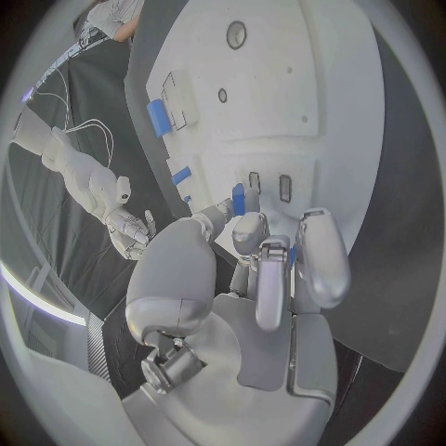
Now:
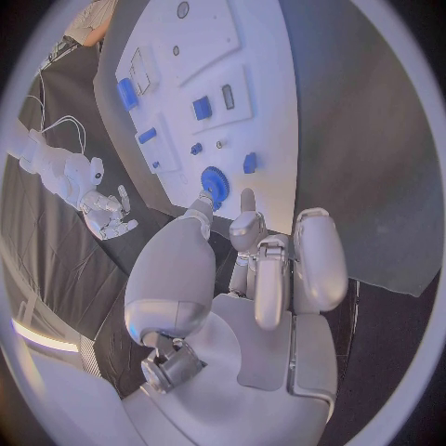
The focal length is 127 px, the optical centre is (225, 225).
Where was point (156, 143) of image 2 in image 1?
[189, 182]
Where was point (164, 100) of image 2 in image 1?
[203, 146]
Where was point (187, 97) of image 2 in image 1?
[232, 159]
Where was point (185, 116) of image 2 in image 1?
[227, 175]
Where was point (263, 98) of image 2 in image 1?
[325, 206]
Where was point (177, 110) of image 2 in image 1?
[217, 163]
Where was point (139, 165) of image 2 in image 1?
[169, 183]
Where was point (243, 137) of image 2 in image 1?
[291, 227]
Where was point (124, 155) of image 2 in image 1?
[154, 166]
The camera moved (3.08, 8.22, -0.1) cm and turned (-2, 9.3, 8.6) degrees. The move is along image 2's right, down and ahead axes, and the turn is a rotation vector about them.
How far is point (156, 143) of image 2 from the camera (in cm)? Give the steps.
In image 1: (189, 182)
Lens distortion: too large to triangulate
Depth by eye ≈ 24.1 cm
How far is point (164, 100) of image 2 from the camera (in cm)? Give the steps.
In image 1: (203, 146)
Lens distortion: too large to triangulate
Depth by eye ≈ 16.9 cm
